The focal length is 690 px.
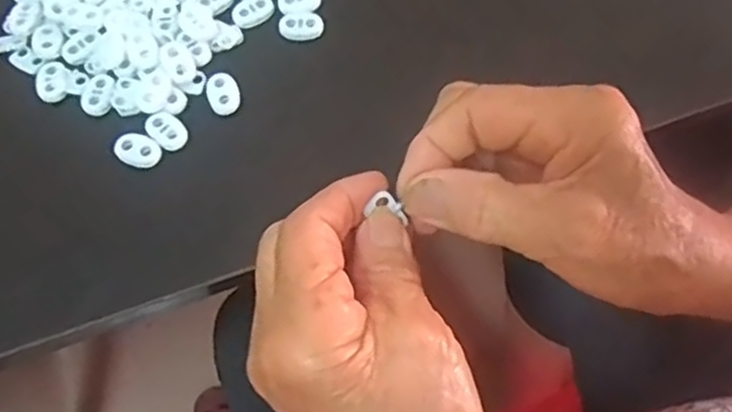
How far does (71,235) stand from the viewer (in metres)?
0.351

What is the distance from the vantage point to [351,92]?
42.3cm

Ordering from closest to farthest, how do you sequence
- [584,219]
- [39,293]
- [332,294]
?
[332,294], [584,219], [39,293]

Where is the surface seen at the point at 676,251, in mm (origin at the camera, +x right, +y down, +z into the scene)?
(104, 15, 230)

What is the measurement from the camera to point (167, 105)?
339mm

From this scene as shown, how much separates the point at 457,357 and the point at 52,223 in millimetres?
233

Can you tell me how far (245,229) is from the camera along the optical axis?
0.396 meters

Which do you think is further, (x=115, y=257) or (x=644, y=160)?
(x=115, y=257)

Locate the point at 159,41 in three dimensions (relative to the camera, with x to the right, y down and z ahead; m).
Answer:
(-0.105, -0.084, 0.351)

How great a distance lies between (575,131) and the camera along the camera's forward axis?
0.733 ft

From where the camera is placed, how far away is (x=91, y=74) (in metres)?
0.350

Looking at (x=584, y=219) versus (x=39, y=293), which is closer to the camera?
(x=584, y=219)

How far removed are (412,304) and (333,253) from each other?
0.030 m

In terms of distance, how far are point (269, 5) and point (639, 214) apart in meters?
0.226

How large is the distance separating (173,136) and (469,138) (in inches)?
6.23

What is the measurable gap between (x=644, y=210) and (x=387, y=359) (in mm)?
99

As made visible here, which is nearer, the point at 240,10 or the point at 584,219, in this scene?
the point at 584,219

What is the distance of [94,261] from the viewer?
35.2 cm

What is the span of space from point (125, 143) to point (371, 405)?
199mm

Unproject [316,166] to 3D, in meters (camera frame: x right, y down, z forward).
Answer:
(-0.030, -0.023, 0.414)

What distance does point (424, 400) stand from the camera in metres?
0.202

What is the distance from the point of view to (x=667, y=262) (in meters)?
0.229

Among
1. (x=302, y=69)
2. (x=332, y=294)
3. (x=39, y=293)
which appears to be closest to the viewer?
(x=332, y=294)
